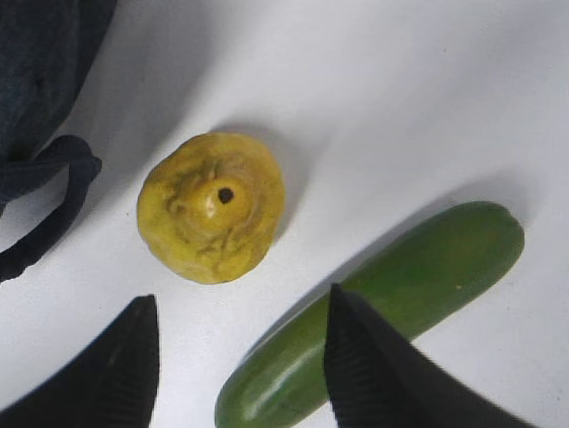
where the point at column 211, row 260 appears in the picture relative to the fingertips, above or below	above
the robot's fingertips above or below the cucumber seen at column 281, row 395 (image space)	above
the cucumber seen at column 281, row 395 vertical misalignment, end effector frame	down 10.4 centimetres
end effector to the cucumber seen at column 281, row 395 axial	8.8 centimetres
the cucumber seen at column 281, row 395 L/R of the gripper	right
